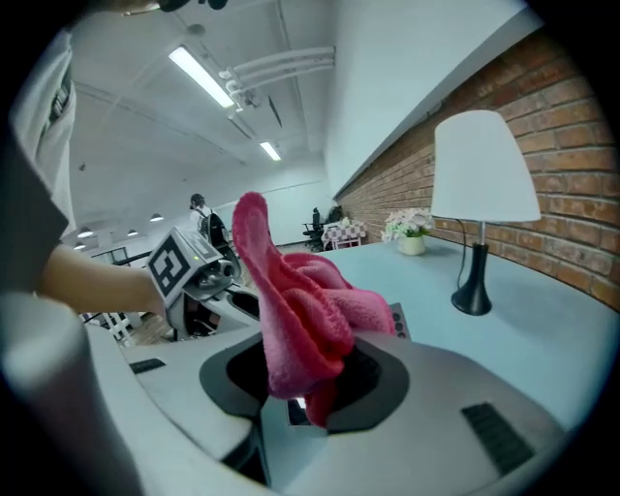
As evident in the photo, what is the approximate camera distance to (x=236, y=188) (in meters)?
4.438

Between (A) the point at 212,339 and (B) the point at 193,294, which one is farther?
(B) the point at 193,294

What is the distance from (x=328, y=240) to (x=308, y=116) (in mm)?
2570

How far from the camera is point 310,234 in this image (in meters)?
4.129

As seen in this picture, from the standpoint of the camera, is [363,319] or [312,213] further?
[312,213]

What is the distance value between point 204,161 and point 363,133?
4.422 meters

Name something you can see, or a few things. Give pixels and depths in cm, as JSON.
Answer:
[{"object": "cloth", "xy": [302, 308], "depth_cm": 7.9}]

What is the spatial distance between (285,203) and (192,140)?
3006 millimetres

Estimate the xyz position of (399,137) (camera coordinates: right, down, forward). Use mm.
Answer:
(591, -720, 734)

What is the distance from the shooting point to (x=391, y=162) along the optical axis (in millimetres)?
968

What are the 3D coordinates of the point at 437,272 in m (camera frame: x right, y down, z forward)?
(0.402, 0.083, 0.369)

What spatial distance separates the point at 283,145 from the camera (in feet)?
11.552

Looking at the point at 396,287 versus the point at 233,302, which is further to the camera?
the point at 396,287

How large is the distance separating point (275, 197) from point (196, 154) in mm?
2576

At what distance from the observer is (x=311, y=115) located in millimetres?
2320

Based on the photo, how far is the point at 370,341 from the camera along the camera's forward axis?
68 millimetres

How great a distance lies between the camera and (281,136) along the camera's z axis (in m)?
3.016

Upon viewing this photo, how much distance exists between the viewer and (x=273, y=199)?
444.3cm
